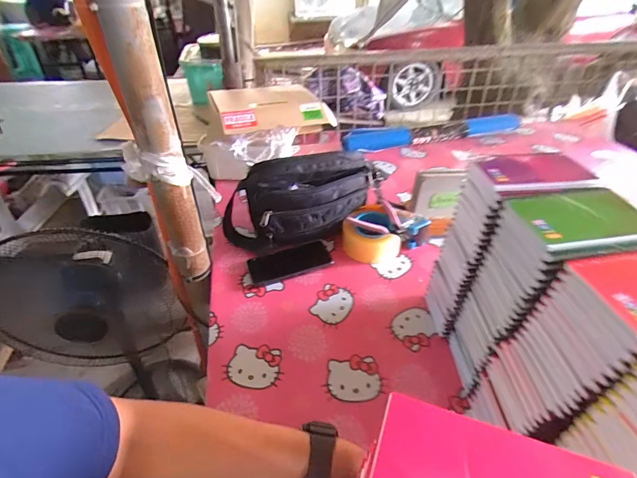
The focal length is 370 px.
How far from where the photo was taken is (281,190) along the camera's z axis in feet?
2.249

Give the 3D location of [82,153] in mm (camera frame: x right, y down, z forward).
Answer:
(-899, -328, 1406)

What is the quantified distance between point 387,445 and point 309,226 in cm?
54.7

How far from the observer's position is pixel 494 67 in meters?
1.163

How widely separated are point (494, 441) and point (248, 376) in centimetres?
41.3

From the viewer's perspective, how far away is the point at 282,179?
2.311 feet

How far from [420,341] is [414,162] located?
0.658 metres

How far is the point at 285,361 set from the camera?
0.575 meters

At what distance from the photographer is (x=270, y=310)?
655 mm

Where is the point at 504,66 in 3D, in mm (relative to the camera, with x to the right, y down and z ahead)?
(586, -543, 1162)

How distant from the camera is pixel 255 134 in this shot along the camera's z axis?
87.2 centimetres

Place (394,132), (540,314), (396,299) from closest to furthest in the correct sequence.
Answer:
(540,314) → (396,299) → (394,132)

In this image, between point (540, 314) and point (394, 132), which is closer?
point (540, 314)

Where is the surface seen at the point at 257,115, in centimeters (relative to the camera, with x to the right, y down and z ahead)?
(-15.3, -31.1, 92.9)

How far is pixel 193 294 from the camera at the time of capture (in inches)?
30.85

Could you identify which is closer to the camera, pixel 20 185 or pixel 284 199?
pixel 284 199

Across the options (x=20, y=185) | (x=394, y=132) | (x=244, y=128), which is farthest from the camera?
(x=20, y=185)

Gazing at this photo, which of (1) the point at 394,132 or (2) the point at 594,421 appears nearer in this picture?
(2) the point at 594,421

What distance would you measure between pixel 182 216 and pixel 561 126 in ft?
4.417

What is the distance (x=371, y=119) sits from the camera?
4.371 ft

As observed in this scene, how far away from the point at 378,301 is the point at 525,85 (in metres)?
1.020

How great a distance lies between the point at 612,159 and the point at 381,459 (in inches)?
50.90

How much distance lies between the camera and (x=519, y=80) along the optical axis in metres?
1.213
